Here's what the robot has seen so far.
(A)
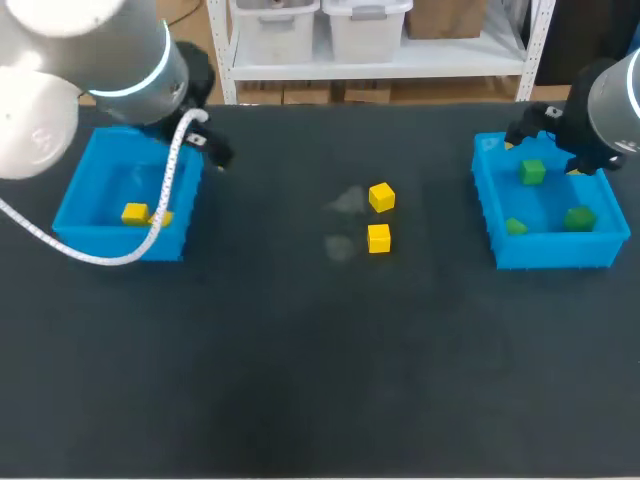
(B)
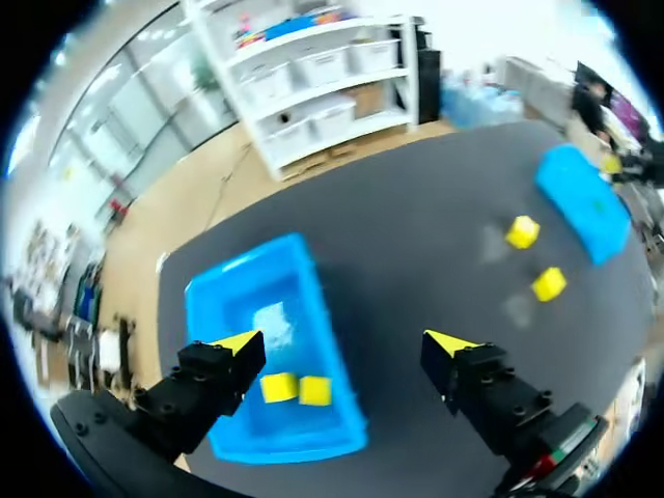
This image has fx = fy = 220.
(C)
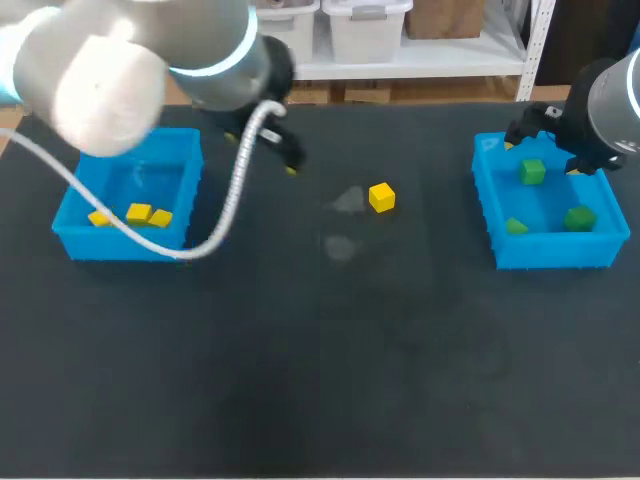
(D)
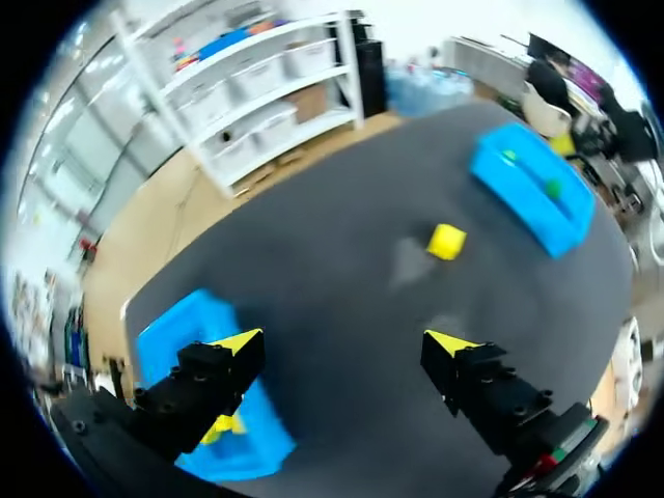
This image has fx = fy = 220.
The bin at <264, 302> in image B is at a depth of 0.28 m.
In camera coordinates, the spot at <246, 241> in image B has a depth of 0.34 m.
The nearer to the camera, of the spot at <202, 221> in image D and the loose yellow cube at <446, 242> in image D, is the loose yellow cube at <446, 242> in image D.
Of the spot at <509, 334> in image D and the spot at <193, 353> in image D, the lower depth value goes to the spot at <193, 353> in image D.
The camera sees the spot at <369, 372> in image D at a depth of 0.22 m.
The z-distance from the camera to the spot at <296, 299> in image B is 0.28 m.
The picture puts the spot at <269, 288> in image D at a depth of 0.29 m.
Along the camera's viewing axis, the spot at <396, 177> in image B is 0.34 m out.
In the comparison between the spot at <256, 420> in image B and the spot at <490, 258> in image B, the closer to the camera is the spot at <256, 420> in image B.
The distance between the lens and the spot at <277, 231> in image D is 0.33 m.
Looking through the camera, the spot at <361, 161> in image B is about 0.38 m away.
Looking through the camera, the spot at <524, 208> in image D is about 0.25 m away.
